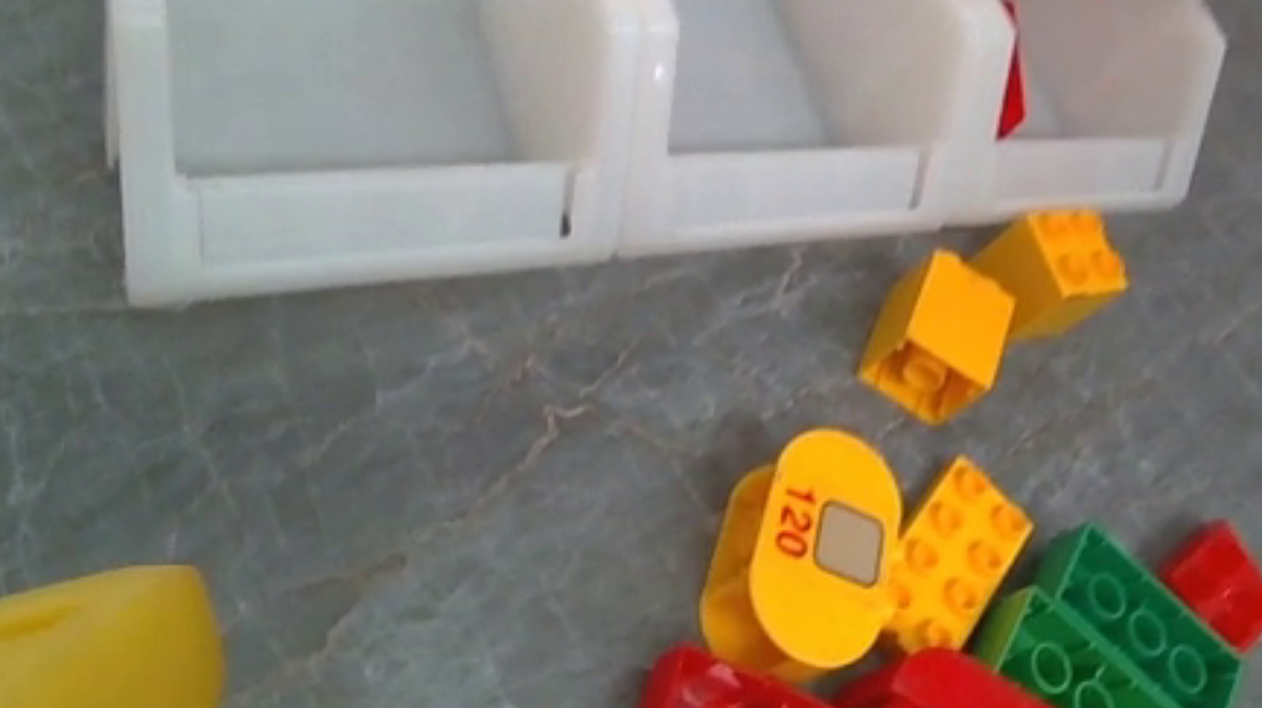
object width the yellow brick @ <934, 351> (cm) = 4.1
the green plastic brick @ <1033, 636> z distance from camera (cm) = 32.8
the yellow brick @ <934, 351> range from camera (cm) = 34.6
